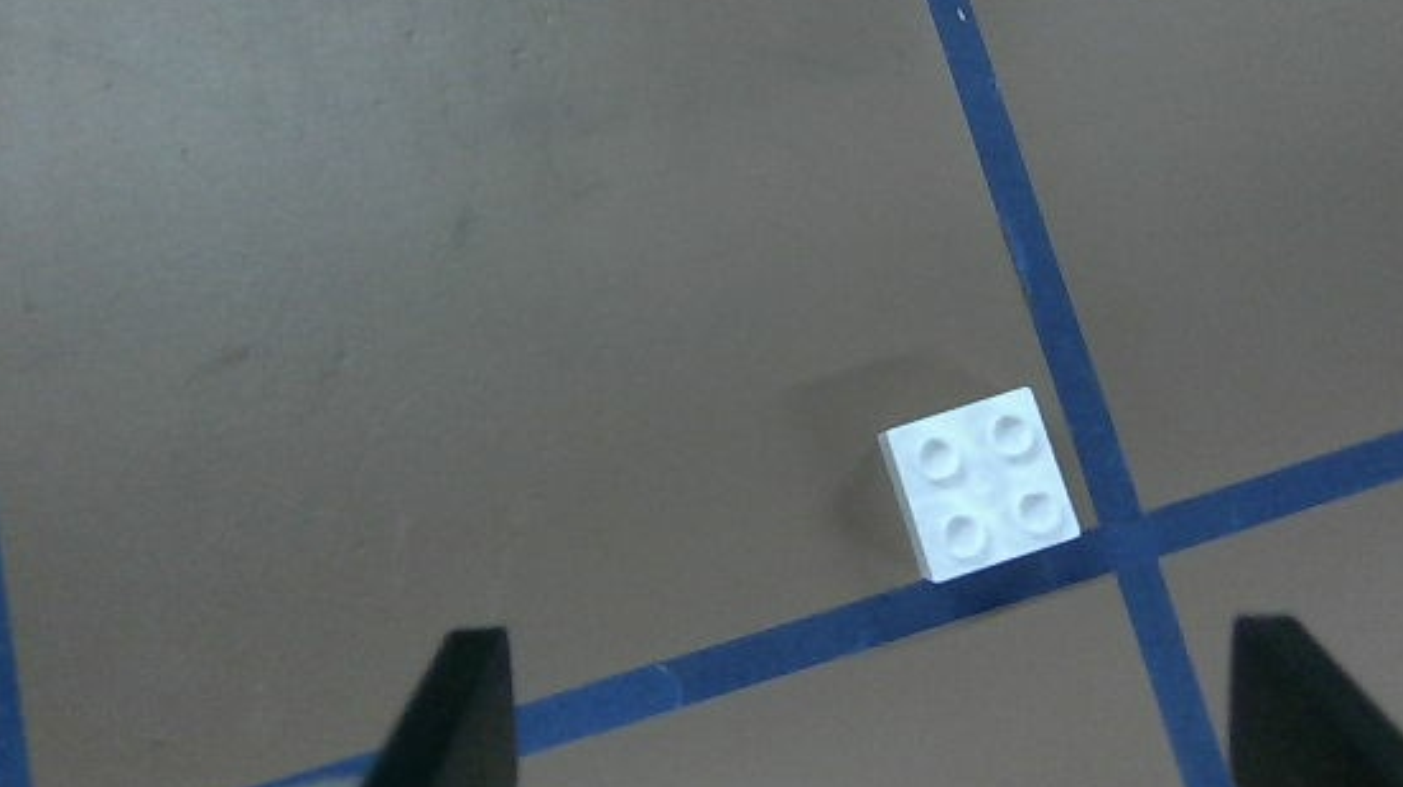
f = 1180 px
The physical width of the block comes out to 33 mm.
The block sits 242 mm from the camera.
